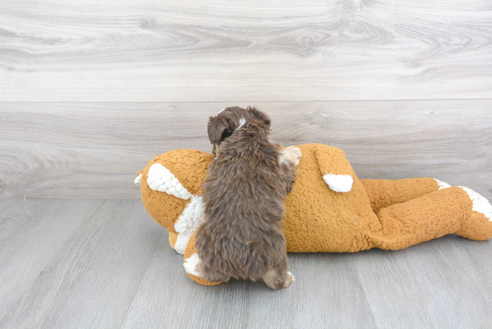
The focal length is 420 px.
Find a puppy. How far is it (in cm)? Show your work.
Position in the image: (246, 208)
Edge pixels: (235, 278), (262, 115)
Apparent size = sqrt((262 - 235)^2 + (278 - 115)^2) = 165 px
Real size: about 27.0 cm
Depth = focal length * real size / apparent size = 420 * 27.0 / 165 = 68.7 cm
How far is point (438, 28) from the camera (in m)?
0.887
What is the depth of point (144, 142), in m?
0.995
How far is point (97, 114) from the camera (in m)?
0.981
